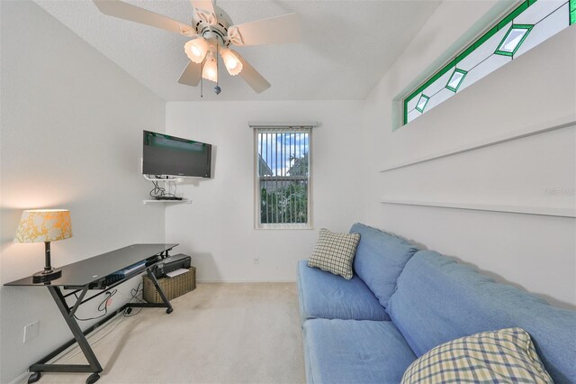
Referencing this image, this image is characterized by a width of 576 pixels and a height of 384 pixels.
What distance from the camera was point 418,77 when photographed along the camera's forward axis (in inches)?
69.2

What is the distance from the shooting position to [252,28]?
122 cm

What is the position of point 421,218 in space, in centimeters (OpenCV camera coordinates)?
(113, 22, 166)

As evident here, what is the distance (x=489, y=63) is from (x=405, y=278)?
55.7 inches

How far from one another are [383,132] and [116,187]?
10.2 feet

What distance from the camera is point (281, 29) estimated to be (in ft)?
4.02

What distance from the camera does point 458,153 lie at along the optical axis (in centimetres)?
130

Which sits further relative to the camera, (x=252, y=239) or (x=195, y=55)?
(x=252, y=239)

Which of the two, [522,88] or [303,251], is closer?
[522,88]

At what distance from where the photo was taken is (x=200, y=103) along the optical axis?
290 centimetres

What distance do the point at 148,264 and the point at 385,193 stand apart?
2.57 meters

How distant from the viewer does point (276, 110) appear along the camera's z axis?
290 cm

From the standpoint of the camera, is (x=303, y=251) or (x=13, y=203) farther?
(x=303, y=251)

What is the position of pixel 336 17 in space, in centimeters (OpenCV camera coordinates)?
(38, -137, 155)

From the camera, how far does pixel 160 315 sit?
6.84 ft

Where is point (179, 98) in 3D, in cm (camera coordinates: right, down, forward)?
(-156, -134, 284)

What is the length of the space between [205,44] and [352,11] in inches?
44.7

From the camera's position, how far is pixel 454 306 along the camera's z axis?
927 mm

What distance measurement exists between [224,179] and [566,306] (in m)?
3.04

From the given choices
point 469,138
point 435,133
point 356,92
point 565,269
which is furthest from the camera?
point 356,92

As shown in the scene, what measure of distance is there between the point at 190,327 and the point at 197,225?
1337 mm

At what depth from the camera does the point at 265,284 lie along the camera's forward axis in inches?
109

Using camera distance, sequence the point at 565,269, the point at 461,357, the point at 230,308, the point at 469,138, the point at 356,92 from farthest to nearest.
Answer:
the point at 356,92 > the point at 230,308 > the point at 469,138 > the point at 565,269 > the point at 461,357
